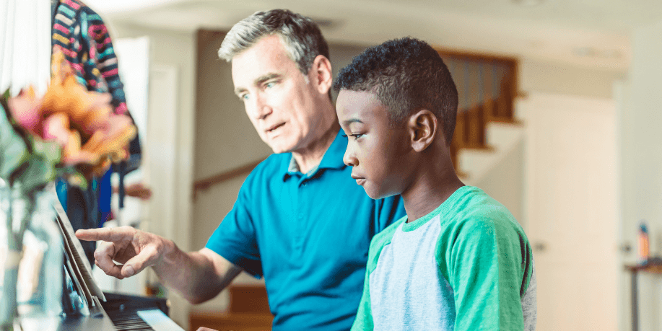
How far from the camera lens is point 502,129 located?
192 inches

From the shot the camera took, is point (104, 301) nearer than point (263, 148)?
Yes

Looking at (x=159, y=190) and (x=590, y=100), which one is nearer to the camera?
(x=159, y=190)

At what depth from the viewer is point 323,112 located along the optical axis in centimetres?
118

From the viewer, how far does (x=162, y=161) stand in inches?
169

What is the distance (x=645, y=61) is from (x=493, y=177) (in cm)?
150

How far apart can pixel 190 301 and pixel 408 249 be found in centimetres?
65

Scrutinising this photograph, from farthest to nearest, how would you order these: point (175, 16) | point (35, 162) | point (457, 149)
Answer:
point (457, 149) → point (175, 16) → point (35, 162)

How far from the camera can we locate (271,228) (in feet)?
4.03

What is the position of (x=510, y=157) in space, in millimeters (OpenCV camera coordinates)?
(1611, -71, 4902)

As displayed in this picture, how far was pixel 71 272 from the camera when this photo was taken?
2.82 ft

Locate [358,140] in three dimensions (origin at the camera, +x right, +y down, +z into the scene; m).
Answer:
(0.04, -0.04, 0.83)

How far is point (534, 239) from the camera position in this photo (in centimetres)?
482

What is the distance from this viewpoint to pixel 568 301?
4794mm

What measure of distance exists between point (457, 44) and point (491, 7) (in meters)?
0.90

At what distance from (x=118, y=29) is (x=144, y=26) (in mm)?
195

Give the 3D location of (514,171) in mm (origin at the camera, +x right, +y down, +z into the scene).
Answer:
(1643, 58, 4901)

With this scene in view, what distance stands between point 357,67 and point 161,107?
3725 millimetres

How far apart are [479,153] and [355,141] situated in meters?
4.10

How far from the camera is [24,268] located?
0.68 meters

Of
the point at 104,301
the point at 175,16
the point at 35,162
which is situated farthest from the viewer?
the point at 175,16

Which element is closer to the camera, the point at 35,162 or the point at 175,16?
the point at 35,162

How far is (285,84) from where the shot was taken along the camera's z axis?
1.13 metres
